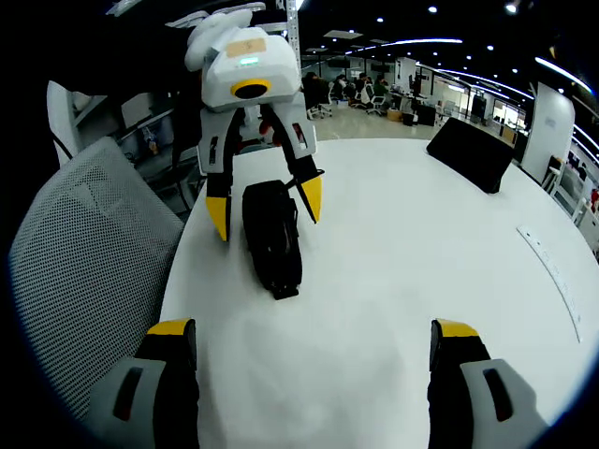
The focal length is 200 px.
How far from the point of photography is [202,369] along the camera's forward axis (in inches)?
4.90

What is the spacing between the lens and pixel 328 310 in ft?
0.557

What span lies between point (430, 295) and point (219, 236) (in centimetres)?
26.7

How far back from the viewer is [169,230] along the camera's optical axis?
0.251 meters

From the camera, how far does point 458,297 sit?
15.8cm

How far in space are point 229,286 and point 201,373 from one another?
3.86 inches

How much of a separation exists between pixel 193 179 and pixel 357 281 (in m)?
1.347

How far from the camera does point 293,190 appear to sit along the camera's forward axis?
0.322 metres

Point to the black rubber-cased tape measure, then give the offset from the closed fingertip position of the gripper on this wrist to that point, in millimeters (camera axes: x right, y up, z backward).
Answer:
[271,235], offset (-33, 57, -33)

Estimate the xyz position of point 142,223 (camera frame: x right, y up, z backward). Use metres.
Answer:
(-0.226, 0.009, -0.202)

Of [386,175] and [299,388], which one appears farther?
[386,175]

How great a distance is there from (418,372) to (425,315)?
0.057 meters

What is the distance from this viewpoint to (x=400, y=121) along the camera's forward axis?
3594 mm

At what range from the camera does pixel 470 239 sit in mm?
215

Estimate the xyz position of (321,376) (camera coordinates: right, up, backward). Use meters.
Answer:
(0.011, -0.116, -0.125)

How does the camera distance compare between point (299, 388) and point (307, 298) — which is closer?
point (299, 388)

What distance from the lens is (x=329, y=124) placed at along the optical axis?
3.352 m

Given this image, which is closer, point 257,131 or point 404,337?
point 404,337
